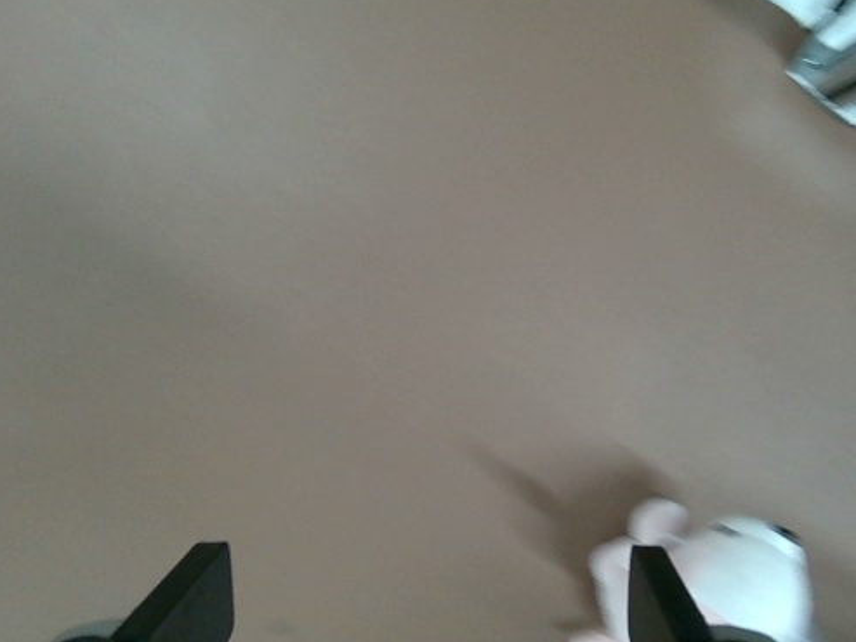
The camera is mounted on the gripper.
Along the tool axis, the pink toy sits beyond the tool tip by 10.3 inches.
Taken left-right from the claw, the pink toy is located 7.3 inches right.
